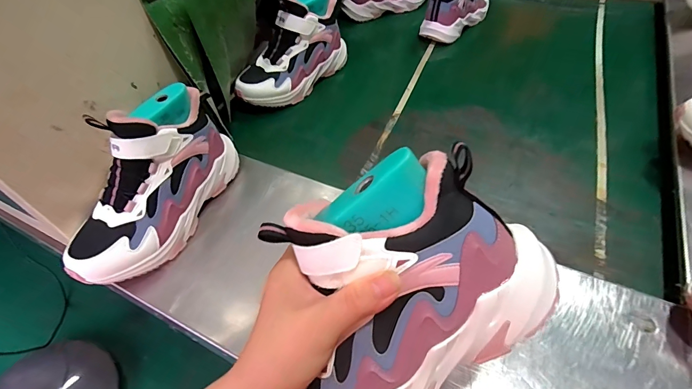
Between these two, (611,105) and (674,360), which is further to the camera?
(611,105)

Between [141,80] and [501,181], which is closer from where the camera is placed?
[141,80]

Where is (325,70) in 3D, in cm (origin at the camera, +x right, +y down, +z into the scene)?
(-4.0, -23.3, 68.3)

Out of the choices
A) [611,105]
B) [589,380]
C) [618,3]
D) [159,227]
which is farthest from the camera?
[618,3]

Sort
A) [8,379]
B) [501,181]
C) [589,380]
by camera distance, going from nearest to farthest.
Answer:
[589,380] → [501,181] → [8,379]

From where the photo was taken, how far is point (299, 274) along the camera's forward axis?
25.4 cm

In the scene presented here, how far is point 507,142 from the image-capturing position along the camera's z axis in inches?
22.86

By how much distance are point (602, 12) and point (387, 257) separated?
2.953 ft

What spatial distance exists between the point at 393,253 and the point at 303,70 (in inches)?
19.48

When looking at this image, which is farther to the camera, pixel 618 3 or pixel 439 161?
pixel 618 3

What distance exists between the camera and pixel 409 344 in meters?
0.241

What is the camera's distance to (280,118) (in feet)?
2.135

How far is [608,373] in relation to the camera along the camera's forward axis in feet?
1.119

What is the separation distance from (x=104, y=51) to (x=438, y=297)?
43.0 centimetres

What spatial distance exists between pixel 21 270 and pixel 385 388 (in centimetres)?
177.0

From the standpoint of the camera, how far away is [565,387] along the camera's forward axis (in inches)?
13.20

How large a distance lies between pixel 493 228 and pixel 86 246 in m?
0.414

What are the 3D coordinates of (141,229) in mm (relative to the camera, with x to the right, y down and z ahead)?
(-230, 39, 406)

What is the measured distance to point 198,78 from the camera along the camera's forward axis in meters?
0.491

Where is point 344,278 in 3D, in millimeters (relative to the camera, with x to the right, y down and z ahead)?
(-1, 54, 239)

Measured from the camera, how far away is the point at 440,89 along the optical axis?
701 mm

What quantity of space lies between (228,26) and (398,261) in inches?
18.35

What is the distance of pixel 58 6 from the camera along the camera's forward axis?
0.351m
